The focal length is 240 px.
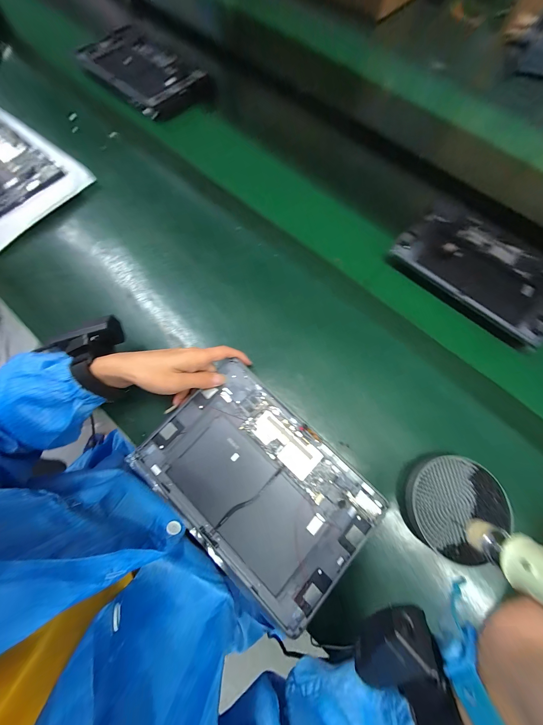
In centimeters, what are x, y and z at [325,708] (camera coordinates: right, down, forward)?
(4.2, 26.8, 18.3)

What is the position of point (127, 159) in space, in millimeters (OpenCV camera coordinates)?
(-288, -406, 472)

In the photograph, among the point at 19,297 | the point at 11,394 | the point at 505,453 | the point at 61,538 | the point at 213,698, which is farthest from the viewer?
the point at 19,297

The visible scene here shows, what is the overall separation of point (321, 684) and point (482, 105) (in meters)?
1.270

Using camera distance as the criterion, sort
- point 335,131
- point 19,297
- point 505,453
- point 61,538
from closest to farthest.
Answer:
1. point 61,538
2. point 505,453
3. point 19,297
4. point 335,131

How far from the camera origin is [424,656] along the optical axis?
15.5 centimetres

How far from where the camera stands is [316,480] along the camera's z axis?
0.274 meters

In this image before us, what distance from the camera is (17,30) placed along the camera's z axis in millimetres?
601

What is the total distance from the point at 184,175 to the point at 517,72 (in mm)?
895

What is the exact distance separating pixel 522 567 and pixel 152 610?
1.116 ft

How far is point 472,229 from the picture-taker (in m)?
0.395

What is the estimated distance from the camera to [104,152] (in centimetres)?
45.8

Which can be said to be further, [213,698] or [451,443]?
[451,443]

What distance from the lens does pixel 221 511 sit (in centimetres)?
26.8

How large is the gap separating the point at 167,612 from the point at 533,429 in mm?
498

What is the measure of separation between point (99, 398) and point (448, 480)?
0.443 metres

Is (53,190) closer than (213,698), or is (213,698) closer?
(213,698)

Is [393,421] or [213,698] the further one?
[393,421]

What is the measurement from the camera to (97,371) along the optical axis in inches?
10.26

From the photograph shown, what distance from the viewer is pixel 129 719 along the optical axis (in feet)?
0.605

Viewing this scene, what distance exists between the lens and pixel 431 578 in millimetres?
265

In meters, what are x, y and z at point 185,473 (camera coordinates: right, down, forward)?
(-0.102, 0.131, 0.278)

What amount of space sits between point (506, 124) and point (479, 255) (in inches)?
26.87
